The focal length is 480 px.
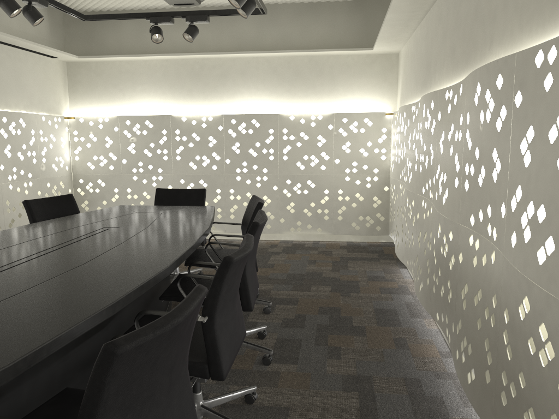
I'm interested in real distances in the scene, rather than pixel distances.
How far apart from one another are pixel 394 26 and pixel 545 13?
2.52 m

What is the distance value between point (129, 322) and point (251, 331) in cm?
73

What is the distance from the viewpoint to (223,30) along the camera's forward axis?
5.25 metres

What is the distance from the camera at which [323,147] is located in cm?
516

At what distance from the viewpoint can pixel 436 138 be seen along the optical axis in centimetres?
273

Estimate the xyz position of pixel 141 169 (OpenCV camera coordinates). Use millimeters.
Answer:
(-1591, -457, 5588)

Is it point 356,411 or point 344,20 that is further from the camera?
point 344,20

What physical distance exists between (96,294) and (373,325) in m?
1.91

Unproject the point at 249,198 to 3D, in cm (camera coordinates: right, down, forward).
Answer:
(-33, -12, 534)

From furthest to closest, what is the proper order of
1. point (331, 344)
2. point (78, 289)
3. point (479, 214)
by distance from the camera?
1. point (331, 344)
2. point (479, 214)
3. point (78, 289)

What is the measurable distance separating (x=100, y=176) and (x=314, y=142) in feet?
8.03

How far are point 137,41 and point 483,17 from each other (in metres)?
4.23

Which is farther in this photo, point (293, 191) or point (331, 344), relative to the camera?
point (293, 191)

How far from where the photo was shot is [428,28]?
341 cm

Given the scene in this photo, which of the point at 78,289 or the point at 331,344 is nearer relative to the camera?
the point at 78,289

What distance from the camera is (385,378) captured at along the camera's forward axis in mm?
2331

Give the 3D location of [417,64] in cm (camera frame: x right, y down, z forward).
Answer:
(110, -116, 387)

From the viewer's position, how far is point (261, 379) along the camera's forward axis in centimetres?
232

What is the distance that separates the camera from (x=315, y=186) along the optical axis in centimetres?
522

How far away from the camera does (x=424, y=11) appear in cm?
340

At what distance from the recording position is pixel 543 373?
4.18 feet

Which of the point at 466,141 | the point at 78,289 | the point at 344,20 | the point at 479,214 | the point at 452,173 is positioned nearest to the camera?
the point at 78,289

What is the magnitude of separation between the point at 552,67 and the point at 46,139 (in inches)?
198
